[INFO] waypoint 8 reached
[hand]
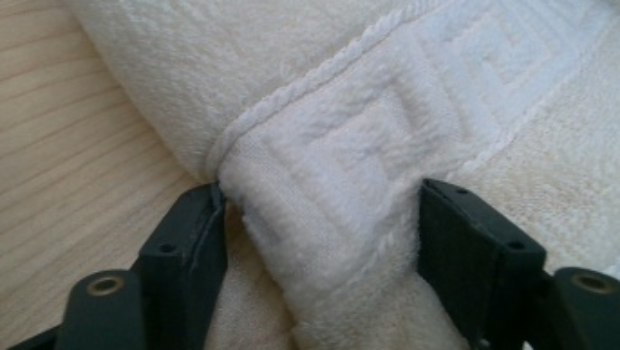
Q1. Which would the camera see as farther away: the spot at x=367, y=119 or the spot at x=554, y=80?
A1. the spot at x=554, y=80

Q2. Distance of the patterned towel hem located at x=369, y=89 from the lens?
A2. around 104 mm

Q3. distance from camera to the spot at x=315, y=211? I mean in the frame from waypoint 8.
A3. around 86 mm

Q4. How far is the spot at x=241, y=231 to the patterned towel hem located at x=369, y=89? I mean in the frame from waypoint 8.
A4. around 49 mm

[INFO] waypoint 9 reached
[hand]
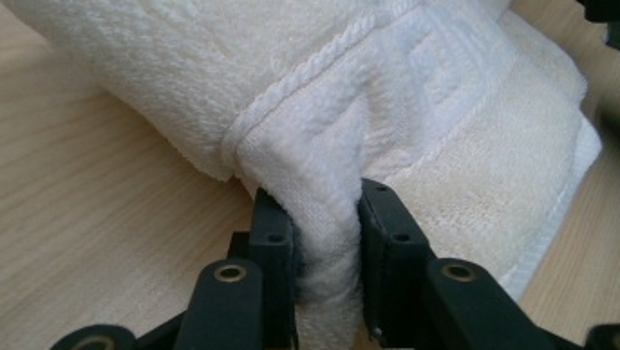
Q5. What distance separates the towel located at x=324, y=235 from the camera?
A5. around 87 mm

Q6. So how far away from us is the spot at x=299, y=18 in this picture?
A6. around 89 mm

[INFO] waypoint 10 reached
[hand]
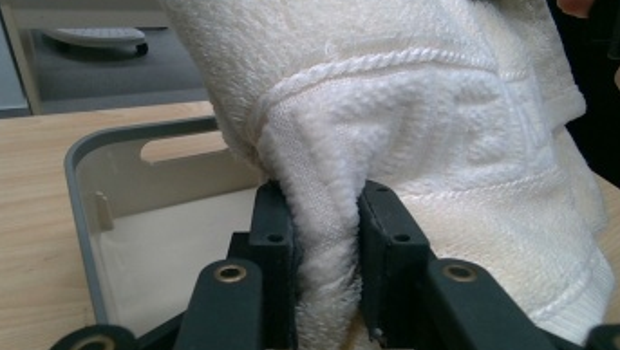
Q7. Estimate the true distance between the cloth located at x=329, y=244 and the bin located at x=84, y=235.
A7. around 183 mm

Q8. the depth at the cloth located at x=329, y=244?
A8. around 89 mm

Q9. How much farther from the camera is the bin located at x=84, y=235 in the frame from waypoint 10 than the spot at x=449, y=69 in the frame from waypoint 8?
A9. 92 mm

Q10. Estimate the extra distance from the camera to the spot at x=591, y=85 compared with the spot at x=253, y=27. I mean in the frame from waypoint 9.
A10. around 183 mm

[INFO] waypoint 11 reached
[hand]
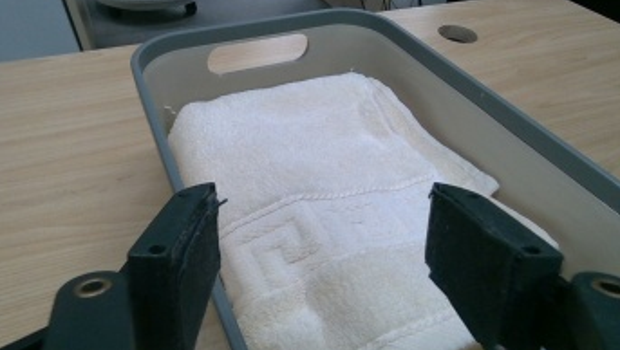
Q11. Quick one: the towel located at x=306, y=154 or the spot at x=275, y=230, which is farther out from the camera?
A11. the towel located at x=306, y=154

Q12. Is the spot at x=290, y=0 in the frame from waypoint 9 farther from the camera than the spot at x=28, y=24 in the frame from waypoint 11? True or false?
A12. false

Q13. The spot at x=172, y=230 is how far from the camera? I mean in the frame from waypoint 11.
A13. around 75 mm

